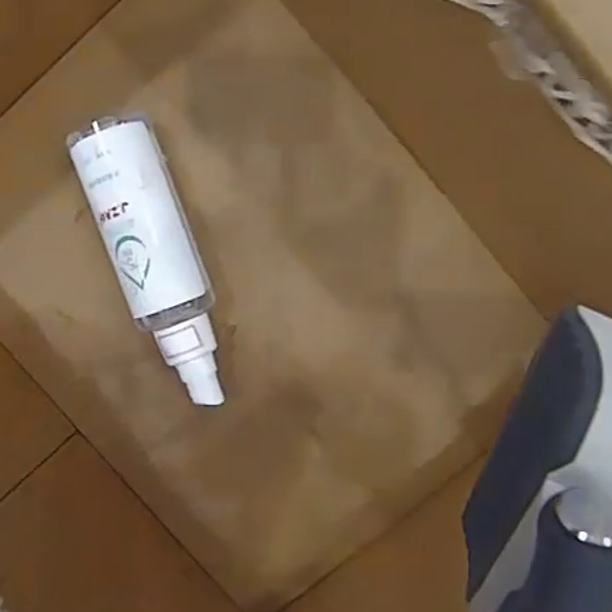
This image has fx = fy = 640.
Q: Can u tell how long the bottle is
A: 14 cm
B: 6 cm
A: A: 14 cm
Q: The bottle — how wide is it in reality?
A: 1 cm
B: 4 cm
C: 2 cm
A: B: 4 cm
